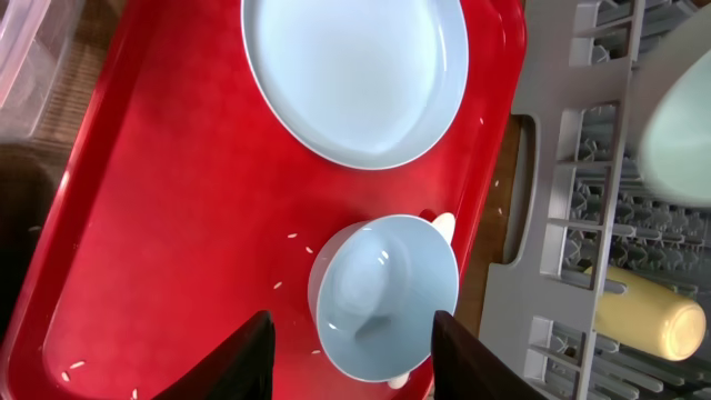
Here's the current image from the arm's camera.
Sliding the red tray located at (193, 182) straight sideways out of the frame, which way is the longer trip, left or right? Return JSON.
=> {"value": "right"}
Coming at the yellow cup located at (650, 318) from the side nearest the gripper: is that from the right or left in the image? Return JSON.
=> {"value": "left"}
